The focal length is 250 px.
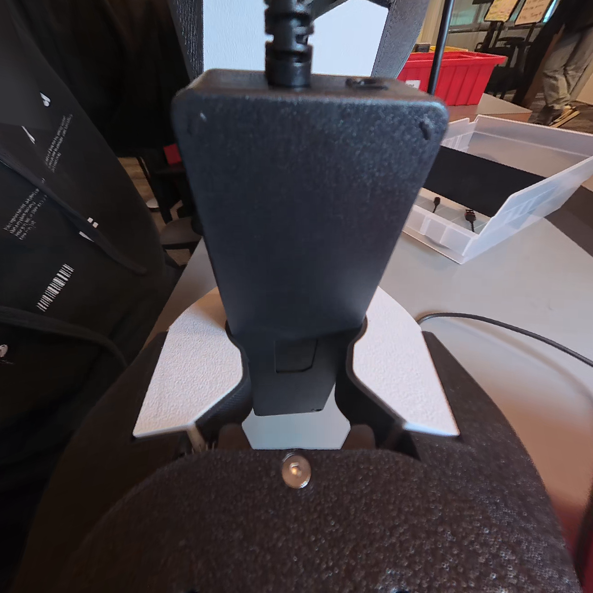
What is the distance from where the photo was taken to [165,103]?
0.995ft

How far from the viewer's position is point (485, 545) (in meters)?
0.041

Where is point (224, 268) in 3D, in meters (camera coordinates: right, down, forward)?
(-0.019, -0.007, 0.064)

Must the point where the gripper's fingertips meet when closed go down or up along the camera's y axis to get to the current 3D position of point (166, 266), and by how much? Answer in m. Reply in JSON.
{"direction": "up", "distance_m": 0.034}

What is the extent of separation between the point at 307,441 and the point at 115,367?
0.194 meters

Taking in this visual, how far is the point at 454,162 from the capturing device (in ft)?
1.334

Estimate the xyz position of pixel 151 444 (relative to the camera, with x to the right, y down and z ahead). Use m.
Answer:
(-0.034, 0.034, 0.058)

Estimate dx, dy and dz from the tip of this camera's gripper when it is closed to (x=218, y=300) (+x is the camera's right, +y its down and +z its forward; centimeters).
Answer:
(-3.3, 1.0, -3.7)

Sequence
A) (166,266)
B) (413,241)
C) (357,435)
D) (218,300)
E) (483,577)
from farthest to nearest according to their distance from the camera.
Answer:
(413,241) > (166,266) > (218,300) > (357,435) > (483,577)

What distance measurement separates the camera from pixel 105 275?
258mm

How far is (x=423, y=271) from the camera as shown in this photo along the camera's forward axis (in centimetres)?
32.7

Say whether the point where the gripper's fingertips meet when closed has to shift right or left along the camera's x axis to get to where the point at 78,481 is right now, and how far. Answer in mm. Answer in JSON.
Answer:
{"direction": "left", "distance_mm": 44}

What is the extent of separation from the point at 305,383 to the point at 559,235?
1.582 ft

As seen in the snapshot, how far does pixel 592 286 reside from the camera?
11.72 inches

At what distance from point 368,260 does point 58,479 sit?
3.33 inches

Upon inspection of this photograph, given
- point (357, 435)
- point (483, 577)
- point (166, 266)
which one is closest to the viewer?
point (483, 577)

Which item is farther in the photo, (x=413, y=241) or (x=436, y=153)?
(x=413, y=241)

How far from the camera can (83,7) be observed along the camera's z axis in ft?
0.796

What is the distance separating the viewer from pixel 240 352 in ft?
0.270

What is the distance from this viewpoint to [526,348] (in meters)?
0.245

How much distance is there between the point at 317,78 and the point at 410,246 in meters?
0.361

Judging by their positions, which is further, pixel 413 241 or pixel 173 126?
pixel 413 241

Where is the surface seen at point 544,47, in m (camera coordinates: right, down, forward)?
(2.236, -2.248, 2.245)

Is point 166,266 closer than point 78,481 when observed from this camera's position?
No

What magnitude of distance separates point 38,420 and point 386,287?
0.358 m

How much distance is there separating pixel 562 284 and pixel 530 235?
108 mm

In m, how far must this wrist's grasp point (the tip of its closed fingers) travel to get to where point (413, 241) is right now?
0.298
